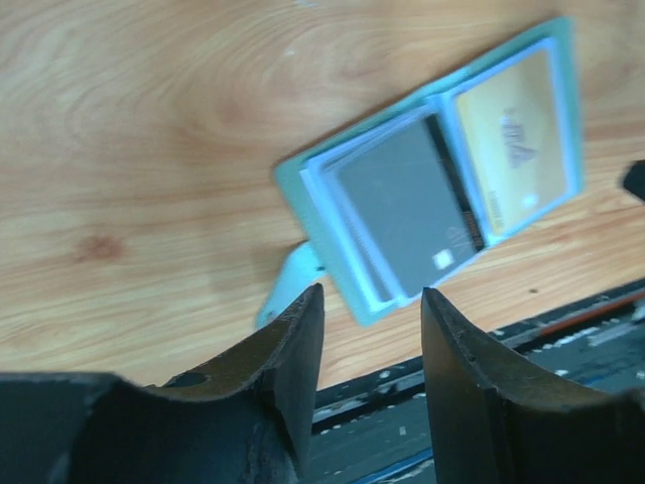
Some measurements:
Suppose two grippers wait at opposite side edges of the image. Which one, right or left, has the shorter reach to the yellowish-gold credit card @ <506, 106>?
Right
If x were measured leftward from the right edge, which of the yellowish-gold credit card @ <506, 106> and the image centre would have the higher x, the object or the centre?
The centre
